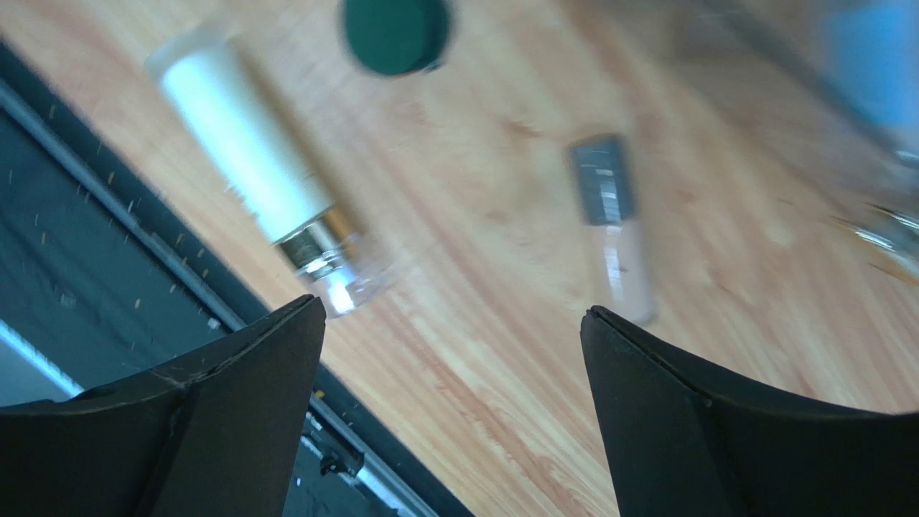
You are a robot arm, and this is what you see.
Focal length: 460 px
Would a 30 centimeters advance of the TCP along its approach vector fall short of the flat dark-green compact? no
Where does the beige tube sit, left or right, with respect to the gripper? right
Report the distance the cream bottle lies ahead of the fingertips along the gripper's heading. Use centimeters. 12.3 centimeters
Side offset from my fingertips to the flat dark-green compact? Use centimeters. left 3.0 centimeters
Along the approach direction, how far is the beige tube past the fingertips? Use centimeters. 9.5 centimeters
